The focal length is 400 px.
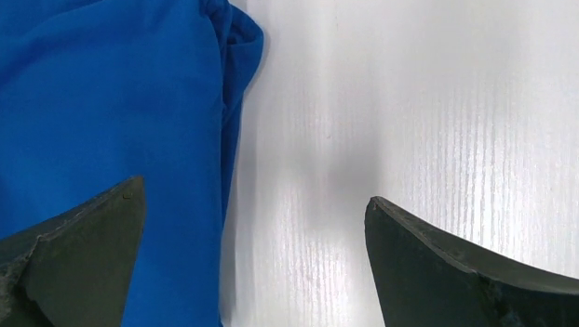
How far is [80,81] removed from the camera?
247 millimetres

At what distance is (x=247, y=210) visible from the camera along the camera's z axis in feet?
0.808

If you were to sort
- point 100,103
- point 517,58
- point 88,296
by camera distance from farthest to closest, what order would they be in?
point 100,103 > point 517,58 > point 88,296

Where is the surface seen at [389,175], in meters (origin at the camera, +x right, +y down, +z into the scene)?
(0.055, 0.006, 0.230)

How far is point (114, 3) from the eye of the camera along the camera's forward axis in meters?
0.238

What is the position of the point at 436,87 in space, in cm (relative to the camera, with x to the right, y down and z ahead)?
(7.9, -4.1, 22.3)

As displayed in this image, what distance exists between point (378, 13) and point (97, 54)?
172 mm

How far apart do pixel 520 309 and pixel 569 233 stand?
18.6cm

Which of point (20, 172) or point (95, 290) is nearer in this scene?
point (95, 290)

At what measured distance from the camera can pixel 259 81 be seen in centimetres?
24.1

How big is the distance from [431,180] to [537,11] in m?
0.101

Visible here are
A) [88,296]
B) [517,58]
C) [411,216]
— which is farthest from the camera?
[517,58]

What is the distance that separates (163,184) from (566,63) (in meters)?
0.225

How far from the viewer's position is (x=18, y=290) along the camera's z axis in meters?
0.069

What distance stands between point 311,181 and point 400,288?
0.418ft

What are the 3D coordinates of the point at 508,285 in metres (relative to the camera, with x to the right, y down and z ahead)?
(0.036, 0.020, 0.069)

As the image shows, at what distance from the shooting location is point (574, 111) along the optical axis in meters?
0.212

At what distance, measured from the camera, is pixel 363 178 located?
0.763 feet

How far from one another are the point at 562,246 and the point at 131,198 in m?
0.213

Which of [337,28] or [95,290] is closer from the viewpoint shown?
[95,290]

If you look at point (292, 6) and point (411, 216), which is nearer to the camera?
point (411, 216)

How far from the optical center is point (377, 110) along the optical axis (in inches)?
9.03

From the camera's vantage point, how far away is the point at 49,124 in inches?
10.01
